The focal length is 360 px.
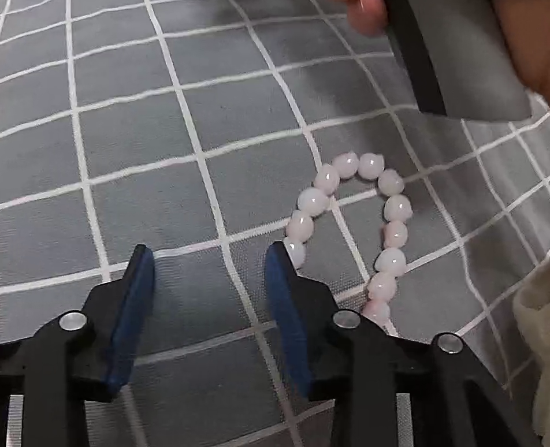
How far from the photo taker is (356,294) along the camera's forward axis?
0.436 feet

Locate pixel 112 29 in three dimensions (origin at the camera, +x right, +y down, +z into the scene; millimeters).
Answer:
(-85, -104, 156)

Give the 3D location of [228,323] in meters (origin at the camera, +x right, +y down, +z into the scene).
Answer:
(-0.015, 0.035, 0.120)

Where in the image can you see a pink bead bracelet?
(355, 219)

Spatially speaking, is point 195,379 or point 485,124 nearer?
point 195,379

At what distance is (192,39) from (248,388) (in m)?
0.162

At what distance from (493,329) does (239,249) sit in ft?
0.394

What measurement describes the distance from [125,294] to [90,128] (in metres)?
0.085

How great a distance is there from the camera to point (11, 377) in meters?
0.059

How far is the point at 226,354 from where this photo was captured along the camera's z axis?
115 mm

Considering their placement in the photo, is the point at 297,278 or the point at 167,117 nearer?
the point at 297,278

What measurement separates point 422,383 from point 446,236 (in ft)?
0.291

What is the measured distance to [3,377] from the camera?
0.191 ft

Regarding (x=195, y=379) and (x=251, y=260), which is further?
(x=251, y=260)

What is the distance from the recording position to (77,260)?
0.117 m

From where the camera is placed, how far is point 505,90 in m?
0.080

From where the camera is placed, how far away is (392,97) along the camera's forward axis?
0.171 meters

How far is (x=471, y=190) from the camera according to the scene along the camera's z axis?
16.0 centimetres
